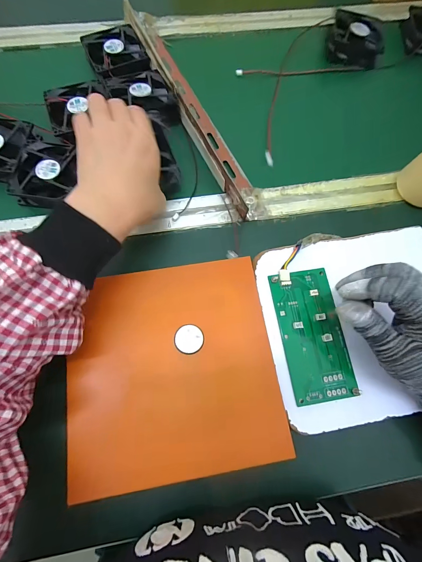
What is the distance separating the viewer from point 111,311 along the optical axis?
27.9 cm

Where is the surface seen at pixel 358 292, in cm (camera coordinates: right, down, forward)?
(12.3, 1.0, 23.3)

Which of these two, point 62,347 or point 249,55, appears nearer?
point 62,347

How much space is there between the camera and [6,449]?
0.707 ft

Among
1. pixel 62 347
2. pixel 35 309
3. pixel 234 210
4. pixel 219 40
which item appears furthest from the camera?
pixel 219 40

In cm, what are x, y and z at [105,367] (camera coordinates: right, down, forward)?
(-10.2, 8.4, 27.0)

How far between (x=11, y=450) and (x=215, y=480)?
0.174 metres

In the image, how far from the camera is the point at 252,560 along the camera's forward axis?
185 mm

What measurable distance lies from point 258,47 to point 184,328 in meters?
0.493

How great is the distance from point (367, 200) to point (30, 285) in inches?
15.30

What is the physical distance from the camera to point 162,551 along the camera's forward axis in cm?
19.5

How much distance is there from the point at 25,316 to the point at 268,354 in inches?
8.35

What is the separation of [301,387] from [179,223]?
0.229m

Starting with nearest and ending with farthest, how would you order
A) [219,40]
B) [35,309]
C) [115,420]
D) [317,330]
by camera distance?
[35,309], [115,420], [317,330], [219,40]

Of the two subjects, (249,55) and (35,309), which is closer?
(35,309)

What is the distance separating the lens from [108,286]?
281 millimetres

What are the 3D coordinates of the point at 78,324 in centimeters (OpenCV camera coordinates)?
(-11.2, 3.7, 23.7)

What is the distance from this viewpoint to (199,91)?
1.644 feet

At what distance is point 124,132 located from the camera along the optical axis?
253mm

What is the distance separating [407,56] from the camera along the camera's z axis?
45.6 centimetres

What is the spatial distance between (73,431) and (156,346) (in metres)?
0.103

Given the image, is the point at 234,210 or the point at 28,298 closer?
the point at 28,298

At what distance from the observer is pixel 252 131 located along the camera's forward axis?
0.532 m
